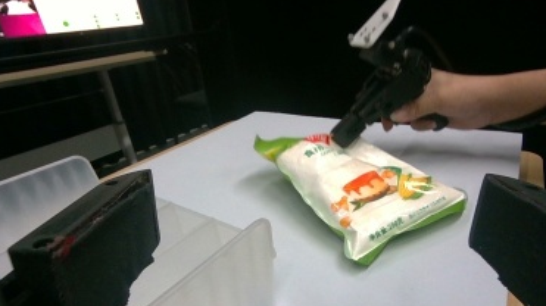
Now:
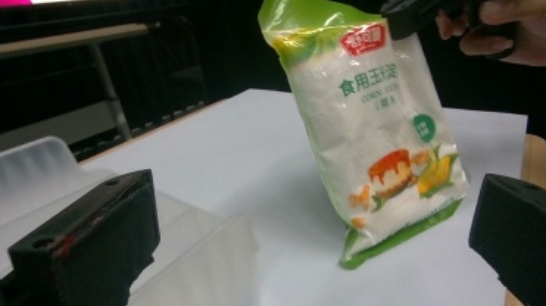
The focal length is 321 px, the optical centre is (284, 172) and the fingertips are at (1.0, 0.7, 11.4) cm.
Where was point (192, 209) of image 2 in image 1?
[209, 221]
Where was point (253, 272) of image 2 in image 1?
[271, 277]
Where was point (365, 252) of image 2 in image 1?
[369, 255]
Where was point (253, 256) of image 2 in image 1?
[270, 262]
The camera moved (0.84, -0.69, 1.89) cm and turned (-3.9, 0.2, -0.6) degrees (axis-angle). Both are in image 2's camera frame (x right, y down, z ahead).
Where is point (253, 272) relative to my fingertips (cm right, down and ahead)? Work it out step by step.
Same point in image 1: (271, 277)
Lens distortion: small
Without the rotation = (271, 277) rotated by (3.9, -0.2, 0.6) degrees = (269, 253)
Disparity in y = 253 - 272 = -19 px
Pixels from centre = 253 - 172 = 81 px
Depth = (focal length · move down - pixels from centre · move ahead) / disparity = (321 · (-0.69) - 81 · 1.89) / (-19) = (-221.49 - 153.09) / (-19) = -374.58 / (-19) = 19.7 cm
Right of the camera = (x - centre x) · depth / focal length = (253 - 284) · 19.7 / 321 = -1.9 cm
Down from the camera = (y - centre y) · depth / focal length = (272 - 172) · 19.7 / 321 = 6.1 cm
Offset = (right, down, depth) - fingertips = (-1.9, 6.1, 19.7) - (1.0, 0.7, 11.4) = (-2.9, 5.4, 8.3) cm
Between the fingers? no
